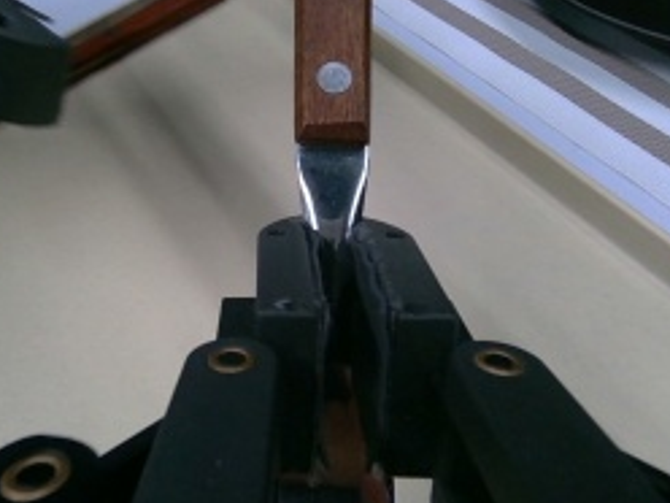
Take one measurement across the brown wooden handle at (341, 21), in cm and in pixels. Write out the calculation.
Real span ~ 1.1 cm
Edges: (295, 21), (368, 21)
Span in the image = 368 - 295 = 73 px
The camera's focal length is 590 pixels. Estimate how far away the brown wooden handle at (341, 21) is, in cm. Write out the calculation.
Depth = focal length * real span / span in the image = 590 * 1.1 / 73 = 8.9 cm
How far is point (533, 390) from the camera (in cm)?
6.2
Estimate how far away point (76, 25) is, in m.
0.309
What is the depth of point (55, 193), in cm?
24.4
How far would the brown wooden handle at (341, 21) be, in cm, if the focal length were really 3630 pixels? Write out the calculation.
Depth = focal length * real span / span in the image = 3630 * 1.1 / 73 = 54.7 cm
